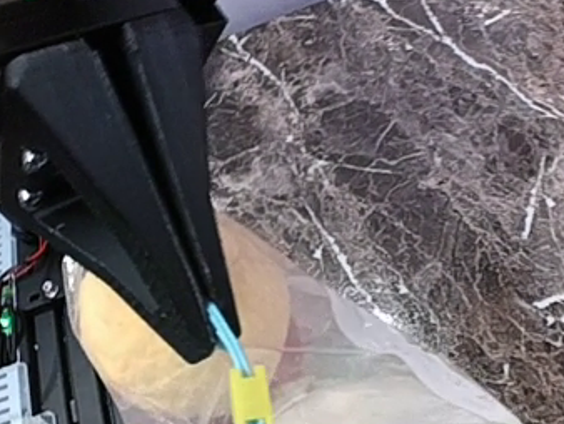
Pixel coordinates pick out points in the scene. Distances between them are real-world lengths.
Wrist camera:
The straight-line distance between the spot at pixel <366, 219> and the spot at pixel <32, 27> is 35.5cm.
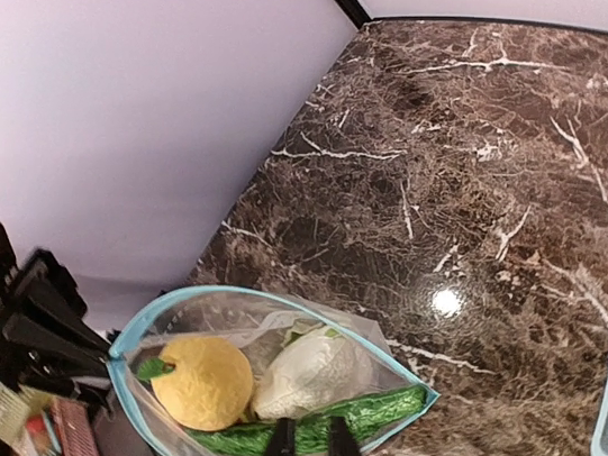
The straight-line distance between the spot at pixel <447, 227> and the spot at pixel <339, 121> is 28.9cm.
